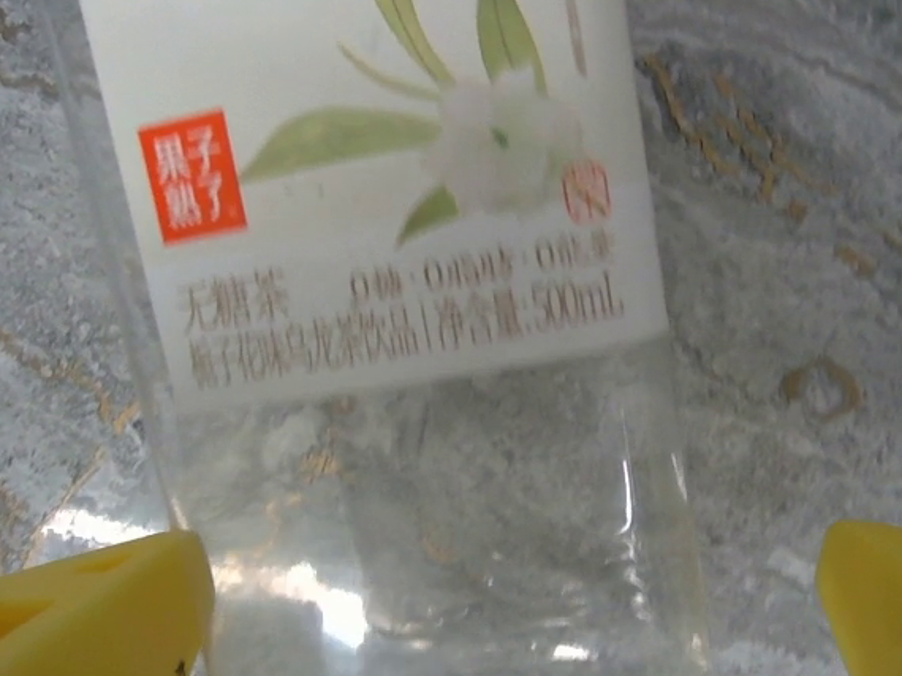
[request] When the orange-red square located at (187, 152) is moved to the bottle located at (364, 168), does it go right or left in the photo?
[reply] right
[request] As seen in this image, should the gripper go up or down to move away from the orange-red square located at (187, 152)?
[reply] down
